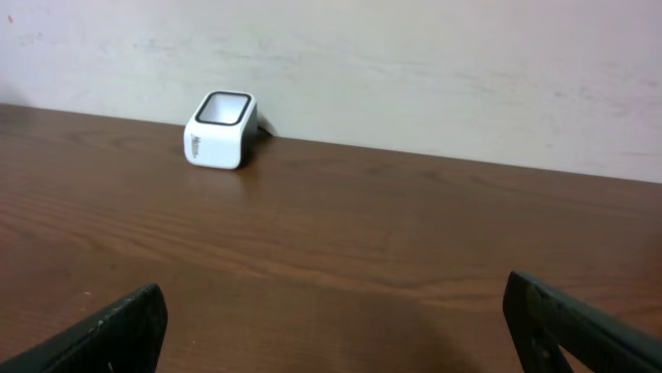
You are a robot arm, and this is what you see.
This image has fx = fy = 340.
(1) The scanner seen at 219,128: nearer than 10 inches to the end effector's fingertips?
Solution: no
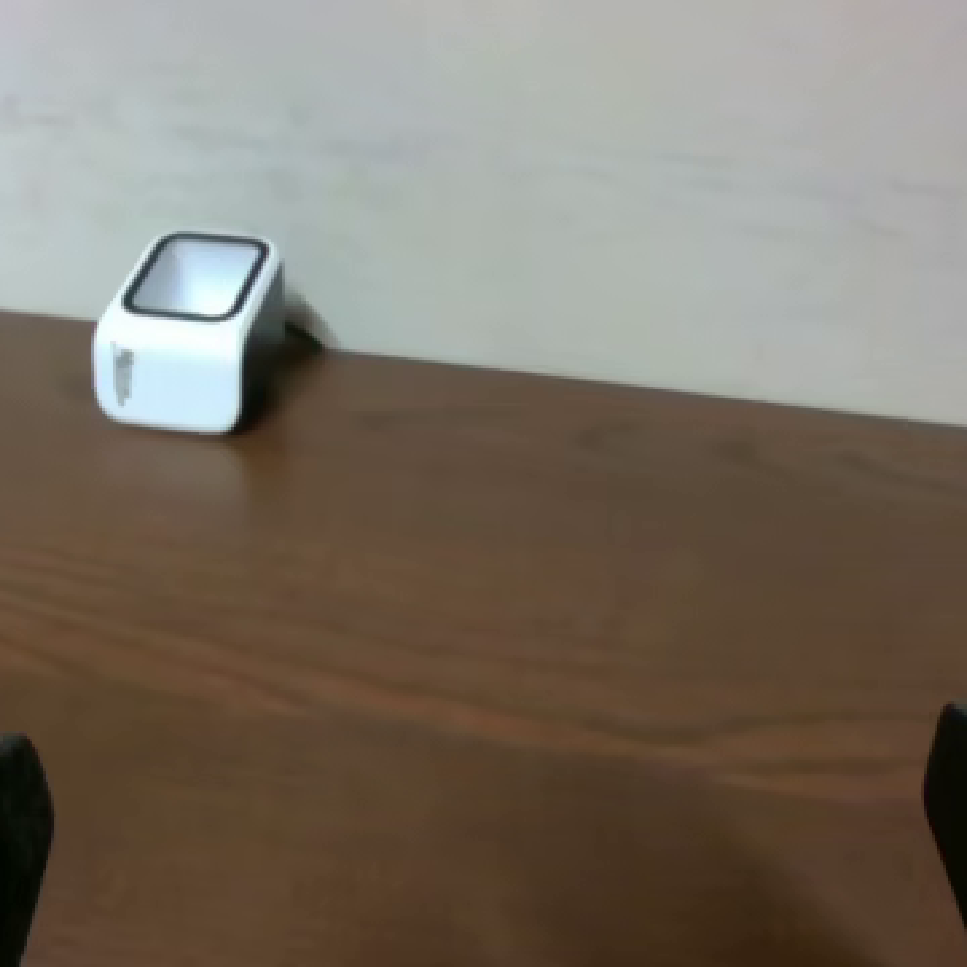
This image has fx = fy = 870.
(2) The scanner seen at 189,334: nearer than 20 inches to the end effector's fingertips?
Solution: yes
